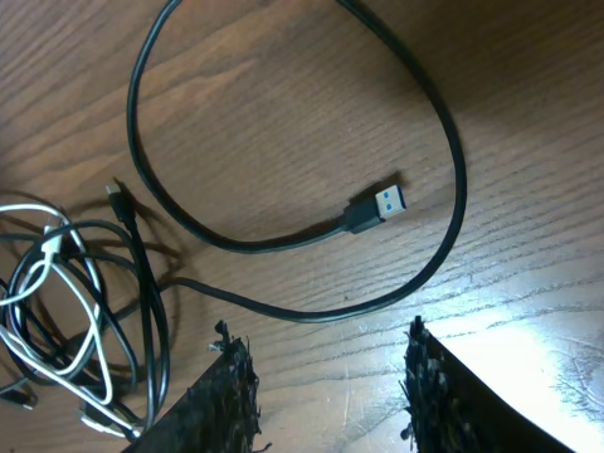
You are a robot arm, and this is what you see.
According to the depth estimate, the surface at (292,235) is 0.220 m from the camera.
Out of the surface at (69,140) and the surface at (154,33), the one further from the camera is the surface at (69,140).
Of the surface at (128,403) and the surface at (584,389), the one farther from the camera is the surface at (128,403).
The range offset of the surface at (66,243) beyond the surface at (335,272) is 0.066 m.
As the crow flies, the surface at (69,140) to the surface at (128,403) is 0.186 m.
